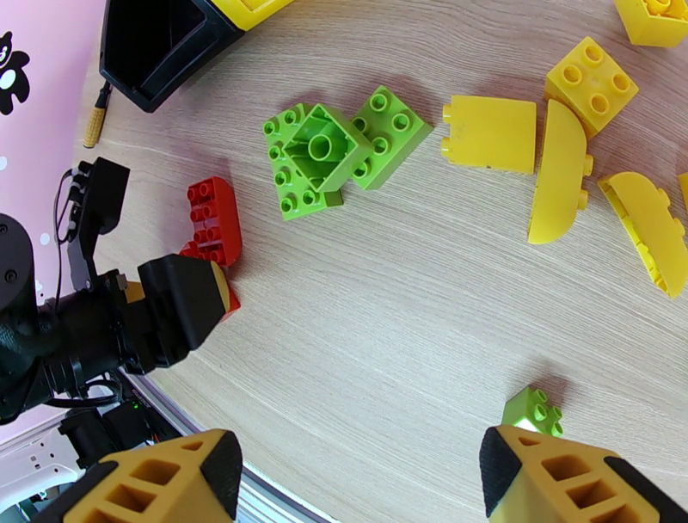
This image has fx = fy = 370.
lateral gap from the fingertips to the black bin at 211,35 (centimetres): left: 9.9
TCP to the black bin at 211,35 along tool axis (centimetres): 17.9
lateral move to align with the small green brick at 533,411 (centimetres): right: 8.9
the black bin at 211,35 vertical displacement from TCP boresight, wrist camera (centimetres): up: 13.9
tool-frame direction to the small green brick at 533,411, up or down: down
